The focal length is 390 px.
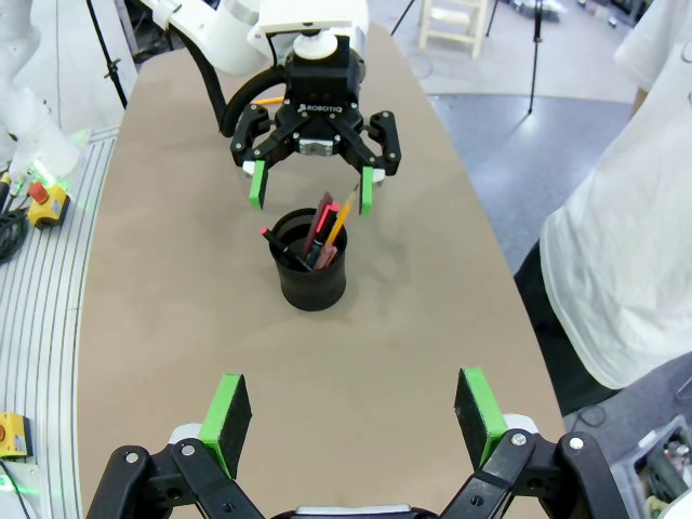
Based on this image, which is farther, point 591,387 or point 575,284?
point 591,387

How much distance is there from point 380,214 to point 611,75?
3.494m

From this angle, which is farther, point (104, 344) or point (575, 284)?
point (575, 284)

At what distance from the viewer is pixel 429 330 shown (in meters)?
0.468

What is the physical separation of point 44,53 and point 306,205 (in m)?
1.236

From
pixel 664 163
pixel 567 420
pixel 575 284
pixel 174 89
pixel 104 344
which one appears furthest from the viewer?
pixel 567 420

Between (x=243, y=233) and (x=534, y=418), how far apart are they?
0.452 m

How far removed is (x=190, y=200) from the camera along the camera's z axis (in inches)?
22.15

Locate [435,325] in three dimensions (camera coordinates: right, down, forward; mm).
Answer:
(108, 68, 471)

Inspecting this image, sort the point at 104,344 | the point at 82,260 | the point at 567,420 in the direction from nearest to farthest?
the point at 104,344, the point at 82,260, the point at 567,420

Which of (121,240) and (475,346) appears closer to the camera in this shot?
(475,346)

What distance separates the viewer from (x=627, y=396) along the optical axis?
4.184 ft

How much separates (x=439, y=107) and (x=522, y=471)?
7.717 feet

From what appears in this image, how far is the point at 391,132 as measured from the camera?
0.351 metres

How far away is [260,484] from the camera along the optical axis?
0.377m

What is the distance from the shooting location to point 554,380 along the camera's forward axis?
0.645 metres

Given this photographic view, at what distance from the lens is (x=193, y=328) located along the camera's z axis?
18.28 inches

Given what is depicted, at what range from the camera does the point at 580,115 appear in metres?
2.220

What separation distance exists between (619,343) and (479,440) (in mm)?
529

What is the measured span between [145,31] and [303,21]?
3.365 meters

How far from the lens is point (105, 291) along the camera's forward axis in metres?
0.485

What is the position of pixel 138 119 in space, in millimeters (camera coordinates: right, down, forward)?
(-413, -301, 666)

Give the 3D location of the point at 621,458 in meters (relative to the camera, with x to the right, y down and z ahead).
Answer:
(1.067, 0.731, 1.134)
